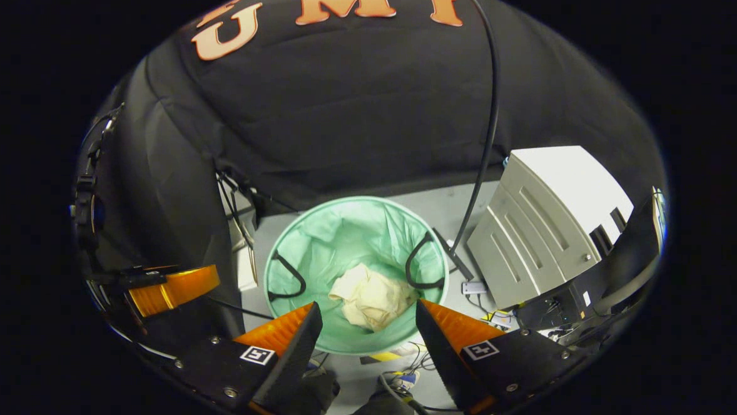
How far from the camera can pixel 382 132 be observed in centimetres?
91.6

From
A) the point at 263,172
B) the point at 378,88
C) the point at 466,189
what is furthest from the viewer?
the point at 466,189

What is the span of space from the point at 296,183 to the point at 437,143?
0.829m

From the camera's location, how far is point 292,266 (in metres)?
0.455

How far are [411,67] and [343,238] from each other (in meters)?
0.846

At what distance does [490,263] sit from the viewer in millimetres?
664

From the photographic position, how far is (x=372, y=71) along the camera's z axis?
0.660m

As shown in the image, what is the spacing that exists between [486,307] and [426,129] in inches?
39.69

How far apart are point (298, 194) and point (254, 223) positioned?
35.3cm

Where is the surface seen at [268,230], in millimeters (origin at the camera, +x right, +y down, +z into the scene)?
(-599, 154, 1090)

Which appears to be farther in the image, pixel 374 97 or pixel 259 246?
pixel 259 246

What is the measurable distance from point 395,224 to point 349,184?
2.297ft

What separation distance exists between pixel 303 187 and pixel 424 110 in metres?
0.804

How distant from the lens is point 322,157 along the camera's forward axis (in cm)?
98.7

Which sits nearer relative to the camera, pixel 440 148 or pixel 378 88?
pixel 378 88

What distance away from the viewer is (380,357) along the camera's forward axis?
1.815ft

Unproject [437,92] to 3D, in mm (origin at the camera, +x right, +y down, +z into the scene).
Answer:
(330, -616, 763)

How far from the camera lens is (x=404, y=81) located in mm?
711

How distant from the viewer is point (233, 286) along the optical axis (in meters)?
0.791

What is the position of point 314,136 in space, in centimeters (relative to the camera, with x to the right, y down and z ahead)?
(-25.5, -38.9, 87.8)

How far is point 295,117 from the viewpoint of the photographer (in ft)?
2.550

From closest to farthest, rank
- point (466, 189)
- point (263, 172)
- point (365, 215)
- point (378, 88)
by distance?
point (365, 215), point (378, 88), point (263, 172), point (466, 189)

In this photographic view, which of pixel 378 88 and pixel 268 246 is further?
pixel 268 246
